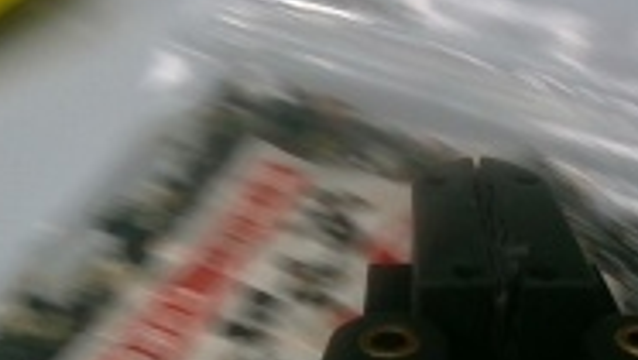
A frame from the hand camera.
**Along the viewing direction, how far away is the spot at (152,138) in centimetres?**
Approx. 22.9 cm

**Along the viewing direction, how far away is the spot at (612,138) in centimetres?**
Approx. 20.8 cm

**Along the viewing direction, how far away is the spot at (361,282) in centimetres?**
Approx. 16.4 cm

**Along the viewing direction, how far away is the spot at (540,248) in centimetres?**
Approx. 8.4 cm

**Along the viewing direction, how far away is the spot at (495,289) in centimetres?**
Approx. 7.8 cm

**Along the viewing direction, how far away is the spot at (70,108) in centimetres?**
Approx. 24.0 cm

